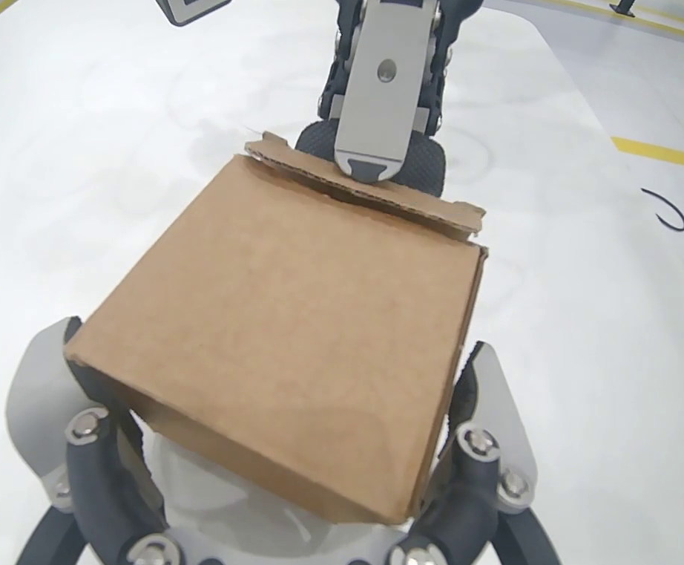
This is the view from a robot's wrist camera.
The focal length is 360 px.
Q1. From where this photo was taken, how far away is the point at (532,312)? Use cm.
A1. 20.9 cm, roughly.

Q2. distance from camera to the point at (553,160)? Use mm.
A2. The depth is 307 mm.

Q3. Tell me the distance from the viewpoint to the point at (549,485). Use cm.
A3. The camera is 15.3 cm from the point at (549,485).

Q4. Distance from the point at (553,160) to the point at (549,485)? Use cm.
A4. Around 24.8 cm, point to point.

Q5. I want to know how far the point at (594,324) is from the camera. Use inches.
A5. 8.4 in or so.

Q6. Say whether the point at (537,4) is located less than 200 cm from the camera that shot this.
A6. Nope

